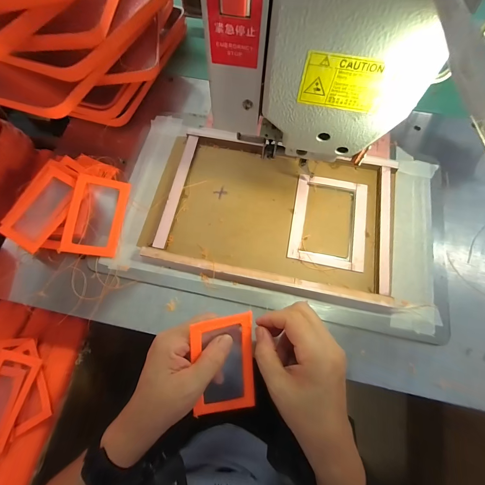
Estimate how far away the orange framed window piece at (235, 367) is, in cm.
27.2
